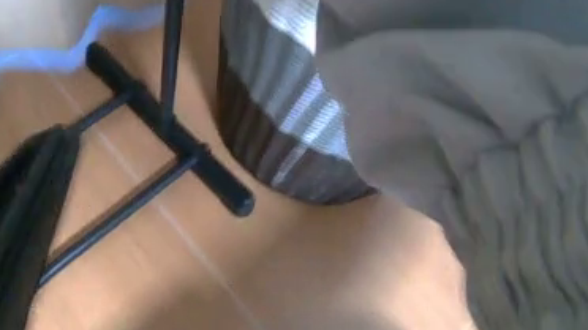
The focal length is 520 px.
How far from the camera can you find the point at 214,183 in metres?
0.846

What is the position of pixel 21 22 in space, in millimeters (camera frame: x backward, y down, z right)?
(-684, -204, -389)

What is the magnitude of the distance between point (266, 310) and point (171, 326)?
0.147 m

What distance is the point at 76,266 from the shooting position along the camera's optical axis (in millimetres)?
732

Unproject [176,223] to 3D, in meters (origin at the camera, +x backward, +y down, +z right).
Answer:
(-0.812, 0.094, -0.192)

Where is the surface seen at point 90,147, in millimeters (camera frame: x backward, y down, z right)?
(-823, -29, -341)

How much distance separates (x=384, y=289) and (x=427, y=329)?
0.281 feet

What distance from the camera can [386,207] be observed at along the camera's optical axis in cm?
93.9

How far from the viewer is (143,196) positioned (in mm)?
800

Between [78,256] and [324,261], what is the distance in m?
0.391

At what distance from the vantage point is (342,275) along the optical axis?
2.804 feet

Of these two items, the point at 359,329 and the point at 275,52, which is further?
the point at 359,329

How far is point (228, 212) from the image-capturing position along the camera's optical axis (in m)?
0.848

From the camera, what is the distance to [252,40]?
1.992ft

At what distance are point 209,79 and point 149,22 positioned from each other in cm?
15.5

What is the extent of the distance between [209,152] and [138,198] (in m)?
0.144

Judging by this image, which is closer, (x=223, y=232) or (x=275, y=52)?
(x=275, y=52)

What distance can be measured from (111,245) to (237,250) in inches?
7.89

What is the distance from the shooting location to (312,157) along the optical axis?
732 mm

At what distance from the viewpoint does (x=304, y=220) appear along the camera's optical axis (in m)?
0.883

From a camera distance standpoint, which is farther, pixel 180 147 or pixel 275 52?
pixel 180 147
